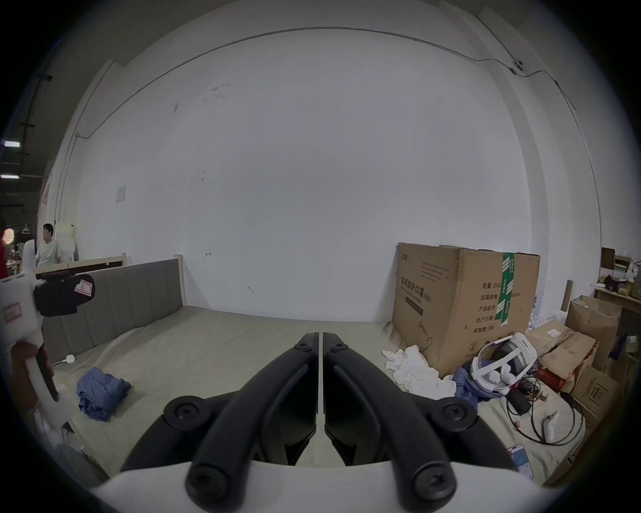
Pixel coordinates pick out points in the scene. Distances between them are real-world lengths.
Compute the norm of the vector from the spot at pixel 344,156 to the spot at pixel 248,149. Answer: about 26in
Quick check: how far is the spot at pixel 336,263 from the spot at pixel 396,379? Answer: about 29in
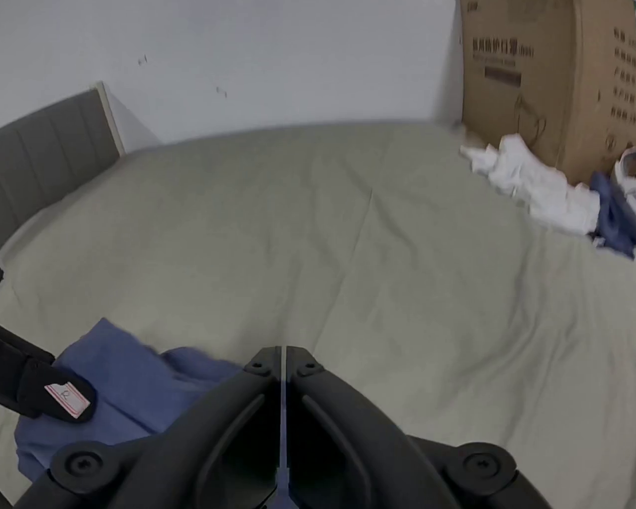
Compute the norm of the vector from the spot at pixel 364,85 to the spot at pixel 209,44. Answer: about 24in
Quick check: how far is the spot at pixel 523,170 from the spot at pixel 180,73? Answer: about 47in
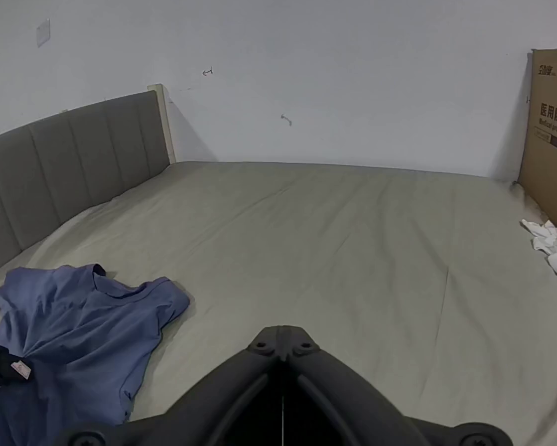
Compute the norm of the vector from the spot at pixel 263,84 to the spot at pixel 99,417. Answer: about 44in
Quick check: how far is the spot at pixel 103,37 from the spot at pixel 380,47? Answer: about 54in
